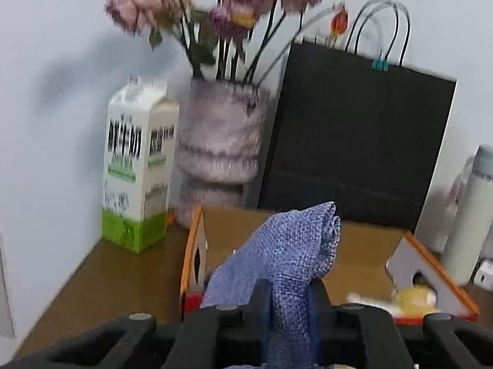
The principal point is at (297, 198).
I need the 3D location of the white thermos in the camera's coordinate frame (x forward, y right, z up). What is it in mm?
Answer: [583, 290, -36]
